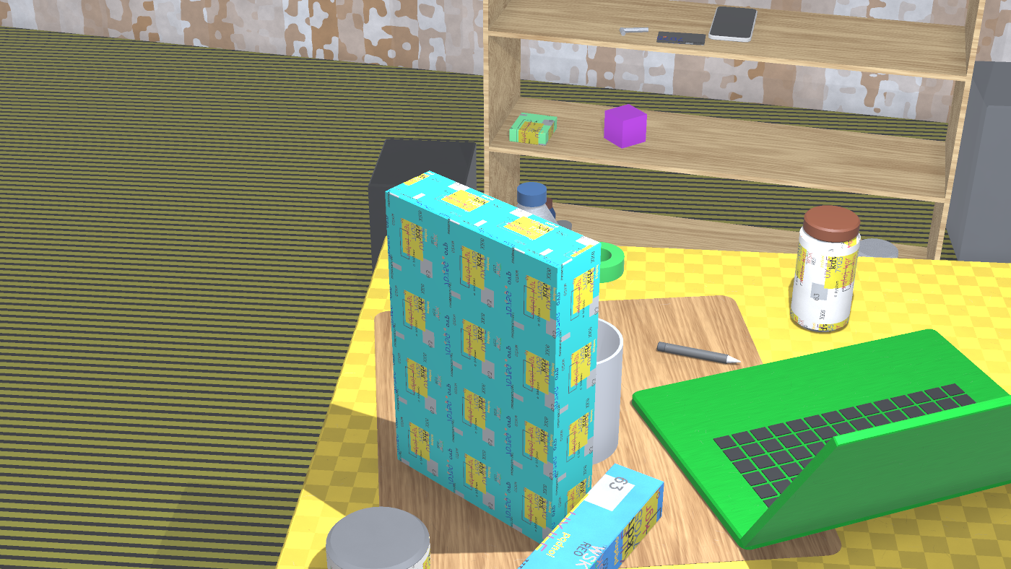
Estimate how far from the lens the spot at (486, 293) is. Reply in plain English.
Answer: The camera's distance to the spot at (486, 293) comes out to 1.2m.
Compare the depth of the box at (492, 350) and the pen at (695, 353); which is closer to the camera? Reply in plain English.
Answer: Looking at the box at (492, 350) and the pen at (695, 353), what sits nearer the lens is the box.
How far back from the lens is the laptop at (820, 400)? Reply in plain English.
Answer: By my estimate, the laptop at (820, 400) is 1.4m from the camera.
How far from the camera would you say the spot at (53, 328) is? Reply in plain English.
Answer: Seen from the camera, the spot at (53, 328) lies at a depth of 3.1m.
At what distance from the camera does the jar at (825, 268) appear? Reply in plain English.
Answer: Relative to the camera, the jar at (825, 268) sits at a depth of 1.5m.
